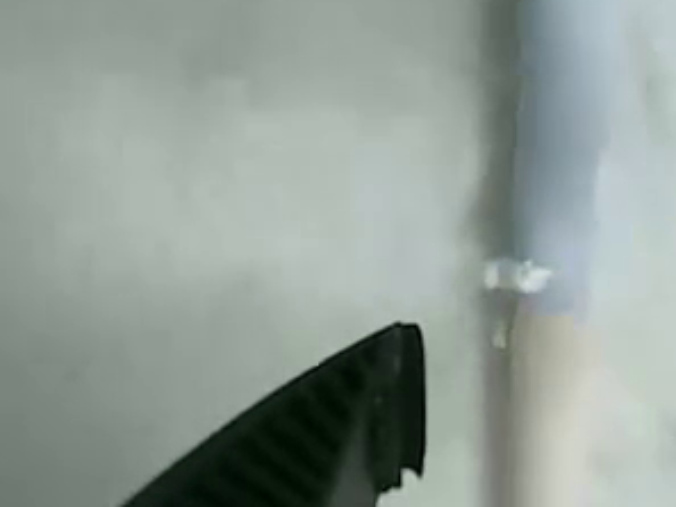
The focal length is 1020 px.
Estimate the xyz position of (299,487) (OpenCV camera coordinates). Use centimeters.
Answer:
(-0.4, 2.4, 10.6)

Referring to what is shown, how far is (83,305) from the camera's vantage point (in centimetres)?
17.6

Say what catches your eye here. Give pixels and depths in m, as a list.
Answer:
- pen [554, 130]: 0.149 m
- table [80, 17]: 0.151 m

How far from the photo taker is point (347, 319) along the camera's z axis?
0.17 metres

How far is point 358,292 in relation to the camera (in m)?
0.17

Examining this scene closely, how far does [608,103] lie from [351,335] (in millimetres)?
58

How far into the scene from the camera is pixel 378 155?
0.510ft

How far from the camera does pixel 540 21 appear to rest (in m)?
0.14

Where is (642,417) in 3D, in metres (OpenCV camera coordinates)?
(0.052, 0.028, 0.172)

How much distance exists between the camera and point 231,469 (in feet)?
0.35

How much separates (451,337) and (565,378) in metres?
0.02

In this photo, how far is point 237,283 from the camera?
0.17 m

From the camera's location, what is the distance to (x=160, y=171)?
0.531 ft

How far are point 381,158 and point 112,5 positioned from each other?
0.04m

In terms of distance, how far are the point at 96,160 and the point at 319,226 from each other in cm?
3.5
